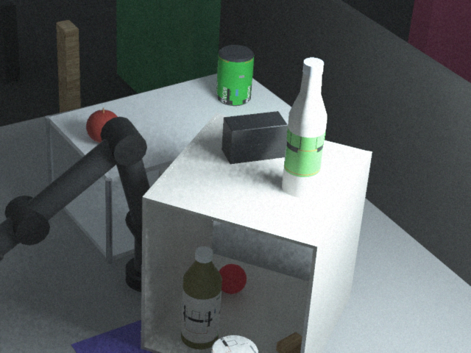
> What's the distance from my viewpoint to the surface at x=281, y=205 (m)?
1.70 m
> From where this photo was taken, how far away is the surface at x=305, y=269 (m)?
2.10 m
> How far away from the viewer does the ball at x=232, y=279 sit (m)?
1.97 m
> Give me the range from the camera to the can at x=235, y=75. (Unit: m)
2.19 m
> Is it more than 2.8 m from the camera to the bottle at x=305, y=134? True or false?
False
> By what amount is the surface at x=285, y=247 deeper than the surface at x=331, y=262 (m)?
0.39 m
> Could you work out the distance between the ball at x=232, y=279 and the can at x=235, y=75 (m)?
0.45 m
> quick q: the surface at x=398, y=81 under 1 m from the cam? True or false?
False
